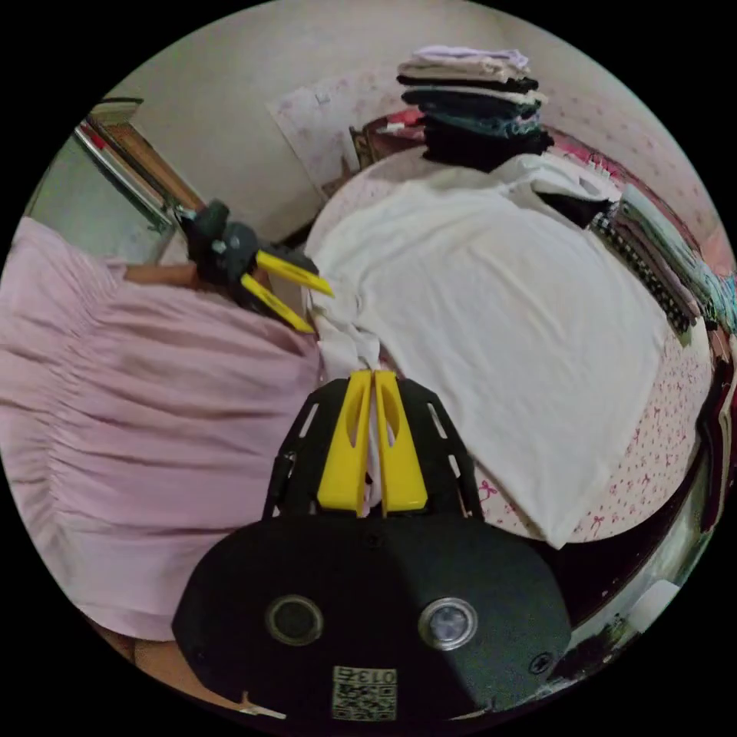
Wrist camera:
depth from camera for the spot at pixel [559, 389]
A: 0.601 m
B: 0.275 m
C: 0.126 m
B

I need the actual distance from the spot at pixel [559, 389] to the spot at pixel [302, 190], not the on-screen one.
A: 2.557 m
B: 1.206 m
C: 5.418 m
D: 11.482 m
A

whats closer to the camera the spot at pixel [428, 240] or the spot at pixel [302, 190]
A: the spot at pixel [428, 240]
B: the spot at pixel [302, 190]
A

Could you check if the spot at pixel [421, 193] is closer to the camera than 0.29 m?
A: Yes
B: No
B

